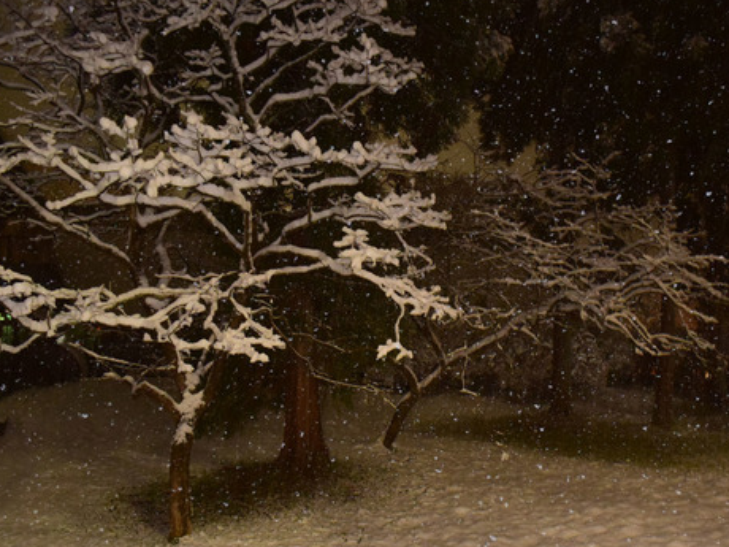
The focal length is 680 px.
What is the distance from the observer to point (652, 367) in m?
20.0

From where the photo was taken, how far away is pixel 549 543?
259 inches

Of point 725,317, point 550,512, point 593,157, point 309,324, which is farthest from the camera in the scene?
point 725,317

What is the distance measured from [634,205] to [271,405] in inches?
303

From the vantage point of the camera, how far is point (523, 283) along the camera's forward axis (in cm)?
906

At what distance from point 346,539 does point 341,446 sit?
4798 mm

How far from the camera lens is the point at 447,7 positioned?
940 cm

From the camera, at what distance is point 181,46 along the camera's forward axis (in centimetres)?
851

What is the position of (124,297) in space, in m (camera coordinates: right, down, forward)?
(-2.01, 0.20, 5.88)

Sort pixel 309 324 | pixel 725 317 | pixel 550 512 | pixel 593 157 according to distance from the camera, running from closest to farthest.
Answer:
1. pixel 550 512
2. pixel 309 324
3. pixel 593 157
4. pixel 725 317

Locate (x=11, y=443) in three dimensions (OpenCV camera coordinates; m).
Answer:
(-5.94, 2.88, 11.92)

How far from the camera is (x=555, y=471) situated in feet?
32.3

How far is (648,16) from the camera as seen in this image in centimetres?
1183

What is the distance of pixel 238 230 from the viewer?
943 centimetres

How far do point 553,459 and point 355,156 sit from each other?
679cm

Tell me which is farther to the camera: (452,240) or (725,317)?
(725,317)

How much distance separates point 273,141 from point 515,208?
6026mm

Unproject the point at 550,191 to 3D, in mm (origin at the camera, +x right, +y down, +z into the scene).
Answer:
(3178, -1405, 11345)

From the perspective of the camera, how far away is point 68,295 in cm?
605

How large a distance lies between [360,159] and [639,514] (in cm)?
500

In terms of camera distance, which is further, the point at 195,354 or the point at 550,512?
the point at 195,354

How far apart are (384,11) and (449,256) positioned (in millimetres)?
3524

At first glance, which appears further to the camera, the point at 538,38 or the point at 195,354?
the point at 538,38
